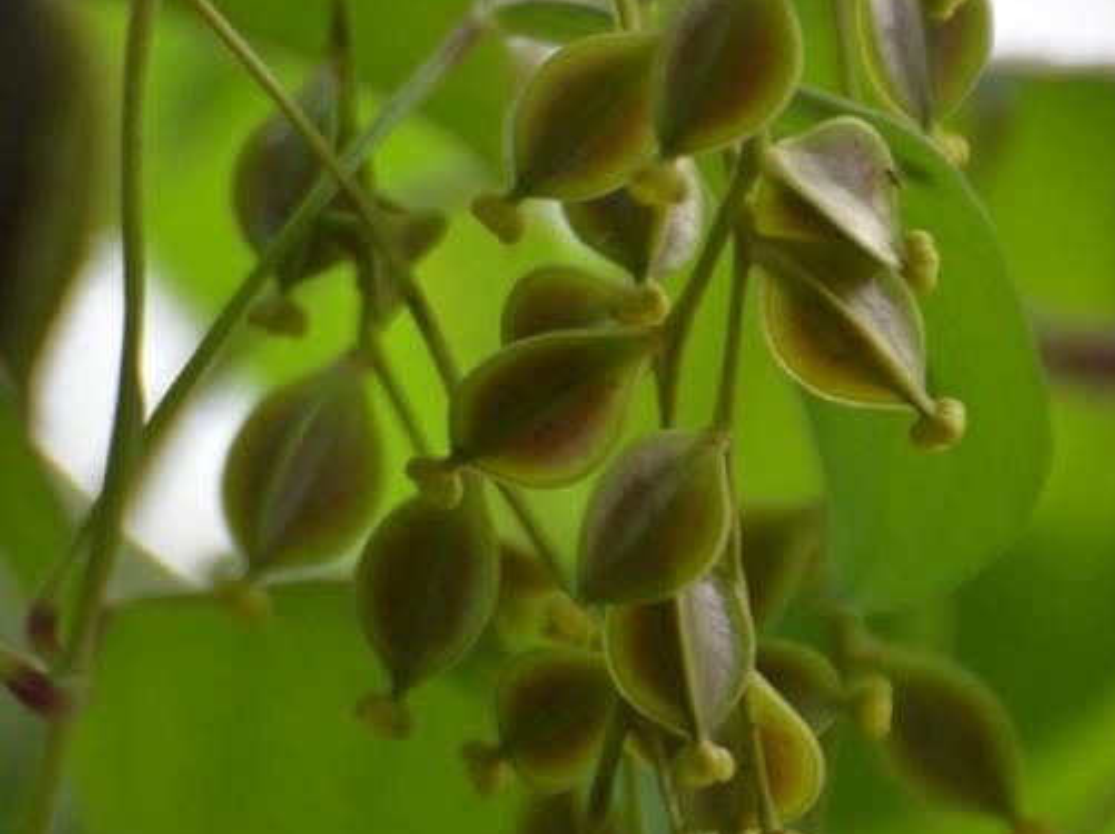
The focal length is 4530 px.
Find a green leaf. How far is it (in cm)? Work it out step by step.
Location: (998, 448)
Opposite edges: (913, 603), (967, 181)
Size in the image = √((967 - 913)² + (603 - 181)²) = 425 px
Real size ≈ 3.4 cm
Distance from the camera = focal length · real size / size in the image = 4530 · 3.4 / 425 = 36.2 cm
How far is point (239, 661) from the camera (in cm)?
40.8
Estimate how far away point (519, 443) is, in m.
0.32
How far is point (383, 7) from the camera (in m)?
0.44
